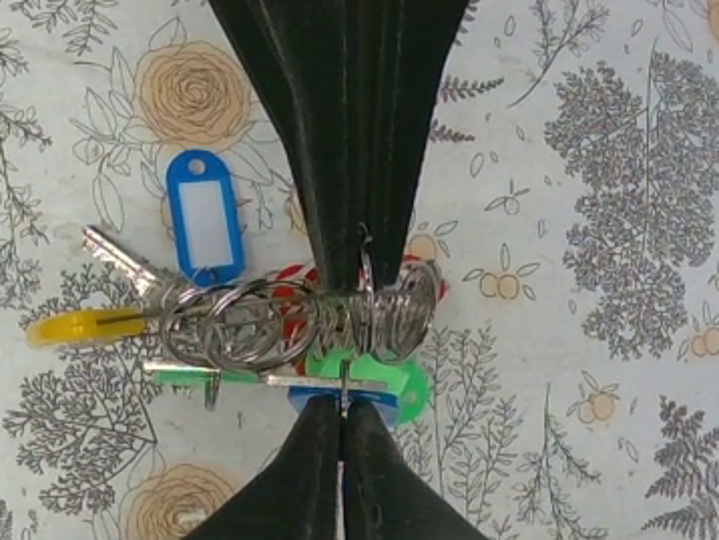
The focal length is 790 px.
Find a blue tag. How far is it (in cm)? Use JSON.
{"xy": [199, 179], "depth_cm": 26.8}
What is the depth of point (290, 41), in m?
0.105
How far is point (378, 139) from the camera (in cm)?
11.8
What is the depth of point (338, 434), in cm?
12.3
